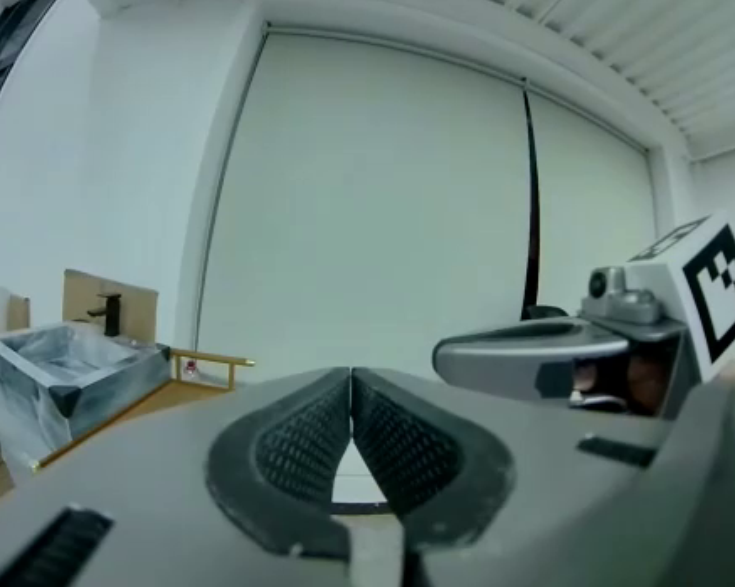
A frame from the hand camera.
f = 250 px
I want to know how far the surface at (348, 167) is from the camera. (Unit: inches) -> 44.9
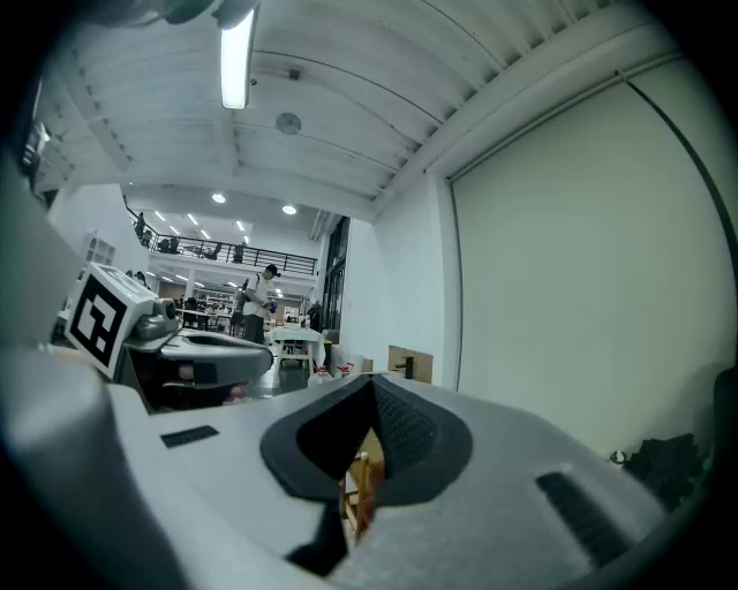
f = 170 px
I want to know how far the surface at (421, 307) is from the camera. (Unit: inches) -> 55.2
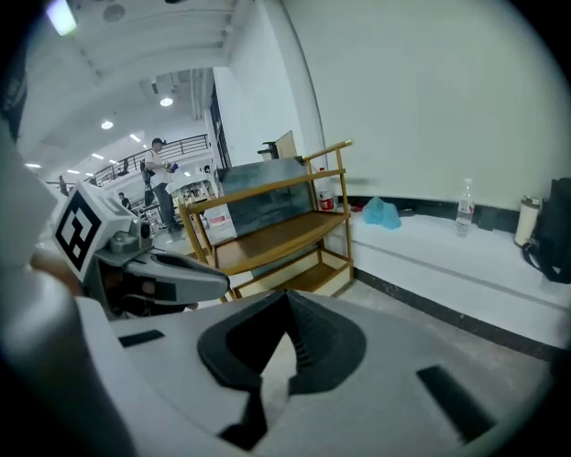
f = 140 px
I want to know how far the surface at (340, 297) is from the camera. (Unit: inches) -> 29.3
